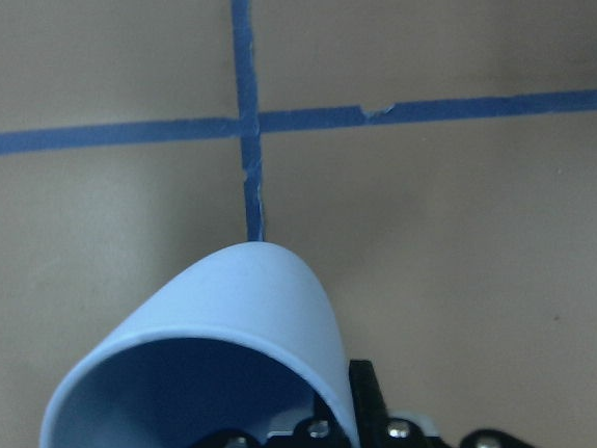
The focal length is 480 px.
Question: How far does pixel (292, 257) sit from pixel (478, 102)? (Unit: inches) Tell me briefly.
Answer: Pixel (292, 257) lies at a distance from pixel (478, 102) of about 4.6in.

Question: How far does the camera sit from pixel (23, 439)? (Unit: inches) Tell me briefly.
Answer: From the viewpoint of this photo, pixel (23, 439) is 10.1in away.

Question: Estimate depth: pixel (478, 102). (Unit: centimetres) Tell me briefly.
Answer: The z-distance from the camera to pixel (478, 102) is 23.0cm.

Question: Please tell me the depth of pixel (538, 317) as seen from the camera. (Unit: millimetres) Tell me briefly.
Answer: Pixel (538, 317) has a depth from the camera of 247mm.

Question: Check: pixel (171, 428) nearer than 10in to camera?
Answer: Yes

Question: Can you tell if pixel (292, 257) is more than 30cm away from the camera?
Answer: No

